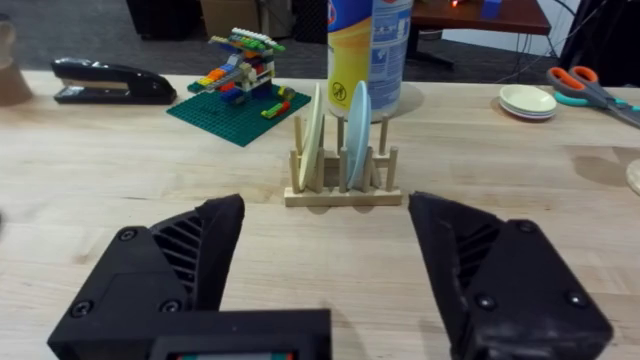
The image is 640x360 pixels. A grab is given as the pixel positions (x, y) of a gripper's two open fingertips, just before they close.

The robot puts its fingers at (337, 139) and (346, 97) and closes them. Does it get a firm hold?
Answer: No

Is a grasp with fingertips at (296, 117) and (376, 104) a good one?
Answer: Yes

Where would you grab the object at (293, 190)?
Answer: [[299, 133], [376, 118]]

